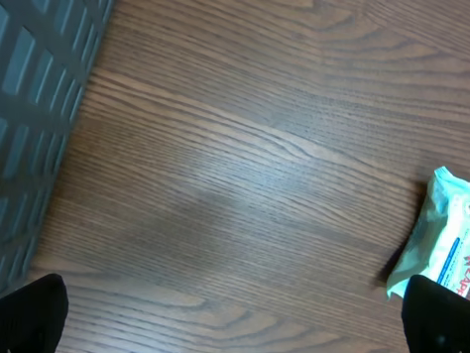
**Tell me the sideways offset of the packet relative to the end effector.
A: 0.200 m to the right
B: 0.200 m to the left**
A

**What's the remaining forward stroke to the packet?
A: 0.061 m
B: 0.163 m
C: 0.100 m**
B

